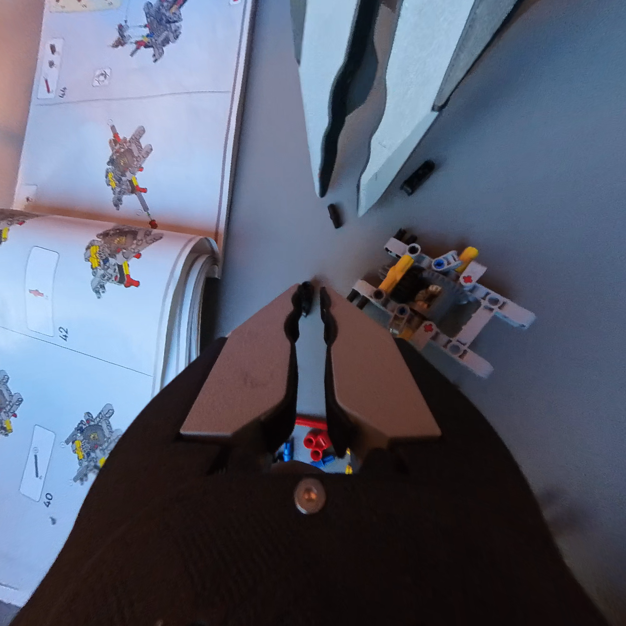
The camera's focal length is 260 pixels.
1. Depth to the spot at column 339, row 453, please.
(a) 6.0 in (b) 3.3 in
(a)
2. From the camera, how far is the spot at column 431, row 305?
(a) 5.6 in (b) 7.8 in (c) 4.0 in
(a)
3. Let me know the depth of the spot at column 588, row 231.
(a) 24.9 in (b) 6.0 in (c) 12.2 in (d) 3.0 in
(b)
4. How much farther away does the spot at column 244, row 151 sit than the spot at column 428, row 250?
(a) 2.4 in (b) 5.0 in (c) 0.5 in (d) 1.1 in
(d)
5. Please estimate how far the spot at column 339, row 453 lies from the spot at column 588, row 231.
(a) 4.3 in (b) 13.5 in (c) 23.9 in (d) 7.6 in
(d)
6. I need to know which of the spot at column 455, row 220 and the spot at column 22, row 582 is farther from the camera.
(a) the spot at column 455, row 220 (b) the spot at column 22, row 582
(b)
7. Can you estimate how far the spot at column 455, row 220 is from the spot at column 431, row 305?
(a) 4.1 in (b) 1.6 in (c) 2.5 in (d) 1.0 in
(c)
8. Could you work out the distance between the spot at column 428, row 250 and the spot at column 22, row 582?
(a) 14.6 in (b) 6.8 in (c) 31.3 in
(a)
